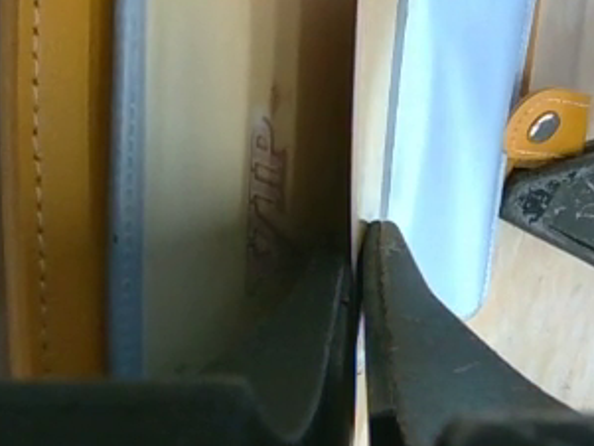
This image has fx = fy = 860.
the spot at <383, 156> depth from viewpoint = 167 mm.
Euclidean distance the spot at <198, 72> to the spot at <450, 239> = 102 mm.
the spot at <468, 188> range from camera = 207 mm.
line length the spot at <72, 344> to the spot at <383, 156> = 76 mm.
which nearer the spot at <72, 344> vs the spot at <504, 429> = The spot at <504, 429>.
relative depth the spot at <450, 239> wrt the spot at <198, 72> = 85 mm.
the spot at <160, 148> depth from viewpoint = 118 mm.
